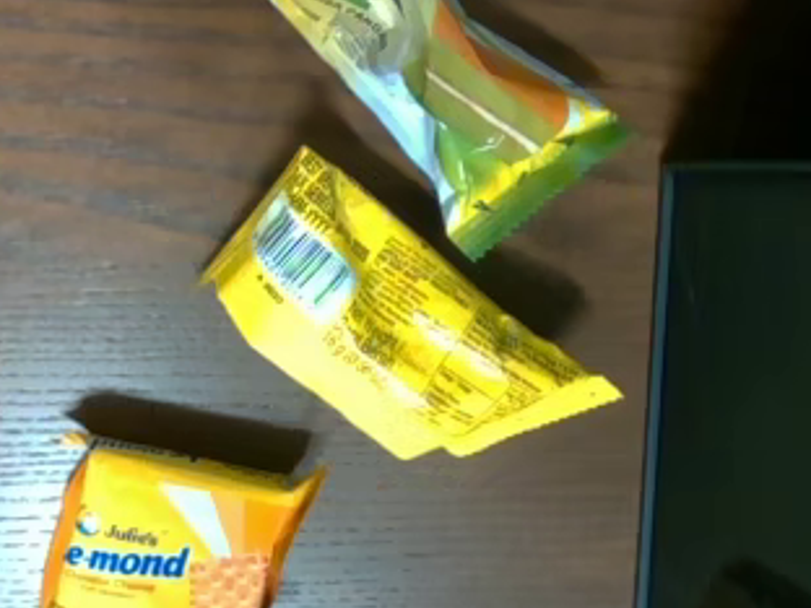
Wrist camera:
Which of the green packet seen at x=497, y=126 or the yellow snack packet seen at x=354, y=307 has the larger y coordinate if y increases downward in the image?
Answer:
the yellow snack packet
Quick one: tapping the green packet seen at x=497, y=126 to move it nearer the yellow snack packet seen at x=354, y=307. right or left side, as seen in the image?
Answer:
right
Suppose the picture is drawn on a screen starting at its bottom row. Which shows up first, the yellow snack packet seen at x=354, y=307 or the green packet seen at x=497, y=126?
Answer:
the yellow snack packet
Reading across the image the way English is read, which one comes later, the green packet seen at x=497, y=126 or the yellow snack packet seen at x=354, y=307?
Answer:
the green packet
